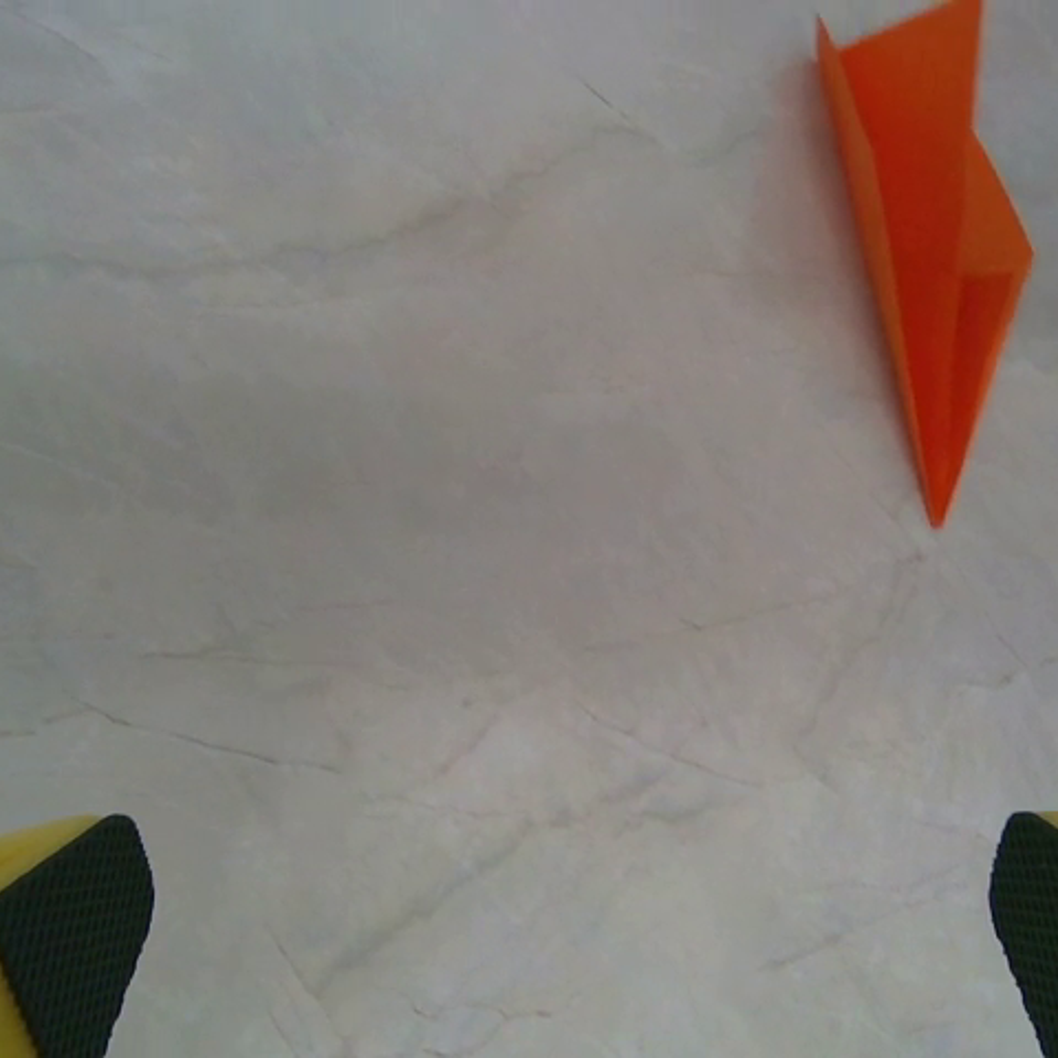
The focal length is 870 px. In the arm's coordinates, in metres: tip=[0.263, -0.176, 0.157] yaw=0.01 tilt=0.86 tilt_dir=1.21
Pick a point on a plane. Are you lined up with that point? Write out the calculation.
Plane: at (937, 243)
Where the gripper would land if lowered vertically: (348, 840)
Error right in the picture ≈ 0.184 m
Error up in the picture ≈ 0.197 m
Picture right, in the arm's axes = (cos(yaw), sin(yaw)) = (cos(0.01), sin(0.01)) = (1.000, 0.010)
Picture up, in the arm's axes = (-sin(yaw), cos(yaw)) = (-0.010, 1.000)
Move = error right × picture right + error up × picture up = 0.184 × (1.000, 0.010) + 0.197 × (-0.010, 1.000) = (0.182, 0.199) m
Goal = tip + move = (0.263, -0.176) + (0.182, 0.199) = (0.445, 0.023) m
Length of the move = √(0.182² + 0.199²) = 0.270 m
Lined up (within 0.02 m)? 0.270 ≥ 0.02, so no
